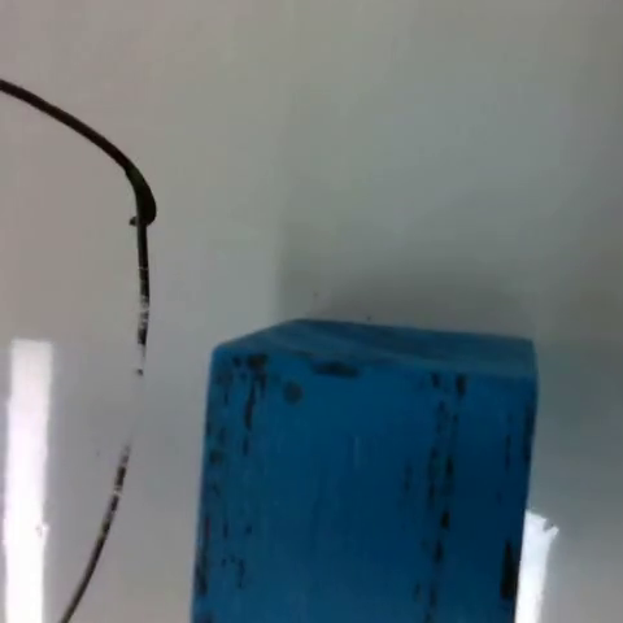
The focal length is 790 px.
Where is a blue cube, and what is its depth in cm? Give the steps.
Position in the image: (369, 448)
Endpoints: (203, 467), (526, 491)
Span in pixels = √((526 - 203)² + (491 - 467)²) = 324 px
Real span ≈ 4.9 cm
Depth = focal length × real span / span in pixels = 790 × 4.9 / 324 = 11.9 cm
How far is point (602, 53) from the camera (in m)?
0.159
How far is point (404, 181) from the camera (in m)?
0.166
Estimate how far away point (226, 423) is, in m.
0.122
